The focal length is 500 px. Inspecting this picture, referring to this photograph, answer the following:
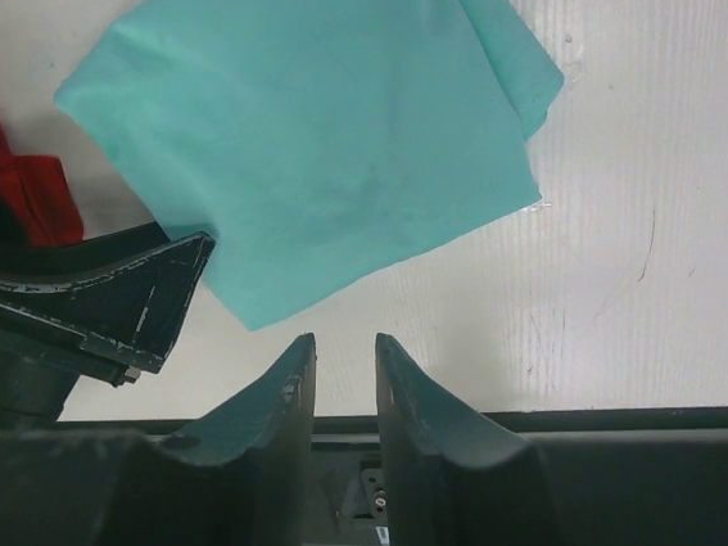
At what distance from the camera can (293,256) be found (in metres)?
0.318

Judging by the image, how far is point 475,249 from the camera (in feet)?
1.069

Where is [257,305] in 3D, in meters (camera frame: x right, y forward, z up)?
(-0.073, 0.341, -0.022)

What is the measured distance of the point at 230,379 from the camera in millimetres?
417

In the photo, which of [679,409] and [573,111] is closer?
[573,111]

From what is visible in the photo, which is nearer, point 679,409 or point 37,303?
point 37,303

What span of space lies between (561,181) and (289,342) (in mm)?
223

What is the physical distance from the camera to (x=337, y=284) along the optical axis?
32.6cm

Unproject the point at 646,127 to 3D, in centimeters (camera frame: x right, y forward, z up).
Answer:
(15.4, 27.7, 7.9)

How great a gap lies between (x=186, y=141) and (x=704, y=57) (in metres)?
0.281

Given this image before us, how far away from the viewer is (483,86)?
0.853 feet

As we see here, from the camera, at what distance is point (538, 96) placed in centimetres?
26.5

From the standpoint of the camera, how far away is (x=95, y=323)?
0.259 m

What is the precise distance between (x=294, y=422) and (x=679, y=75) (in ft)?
0.902

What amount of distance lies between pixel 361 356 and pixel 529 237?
0.497 ft

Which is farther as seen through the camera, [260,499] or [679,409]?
[679,409]

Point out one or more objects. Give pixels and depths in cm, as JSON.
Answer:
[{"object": "teal shirt", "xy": [322, 138], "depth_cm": 28.5}, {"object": "red cloth", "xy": [13, 176], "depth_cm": 32.2}]

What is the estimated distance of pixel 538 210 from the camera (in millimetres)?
308
